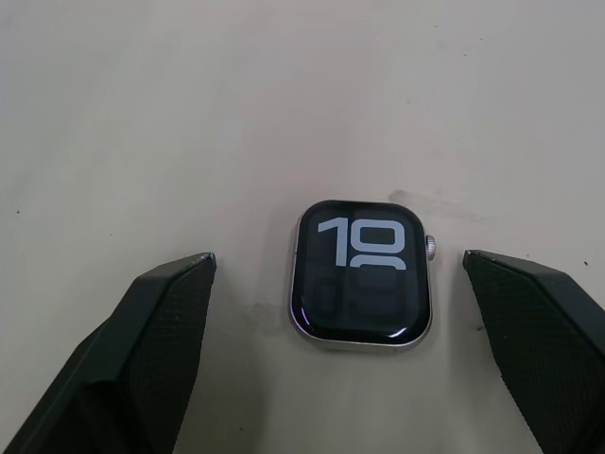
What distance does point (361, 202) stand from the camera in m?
0.106

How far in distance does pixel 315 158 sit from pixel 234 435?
8.4 cm

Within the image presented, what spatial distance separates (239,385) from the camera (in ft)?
0.296

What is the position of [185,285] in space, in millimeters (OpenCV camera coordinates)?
(-26, 13, 82)

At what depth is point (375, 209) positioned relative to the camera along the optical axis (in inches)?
4.10

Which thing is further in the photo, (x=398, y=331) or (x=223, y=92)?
(x=223, y=92)

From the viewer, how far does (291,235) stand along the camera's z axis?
11.1 cm

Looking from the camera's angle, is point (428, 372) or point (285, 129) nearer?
point (428, 372)

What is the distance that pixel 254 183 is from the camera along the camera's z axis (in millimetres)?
121

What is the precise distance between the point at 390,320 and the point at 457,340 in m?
0.020

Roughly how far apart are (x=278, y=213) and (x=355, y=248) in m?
0.029

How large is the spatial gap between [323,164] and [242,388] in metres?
0.073

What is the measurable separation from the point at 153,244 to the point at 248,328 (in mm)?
39

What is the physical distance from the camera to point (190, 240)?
111 millimetres

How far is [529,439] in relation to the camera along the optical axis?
84 mm

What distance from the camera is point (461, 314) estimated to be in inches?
3.85

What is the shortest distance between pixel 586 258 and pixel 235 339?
0.102m

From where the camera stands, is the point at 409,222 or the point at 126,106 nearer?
the point at 409,222

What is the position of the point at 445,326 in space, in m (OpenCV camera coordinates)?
(0.037, 0.027, 0.096)

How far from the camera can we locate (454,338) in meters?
0.095

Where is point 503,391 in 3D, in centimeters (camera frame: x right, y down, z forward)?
(4.8, 4.0, 8.9)
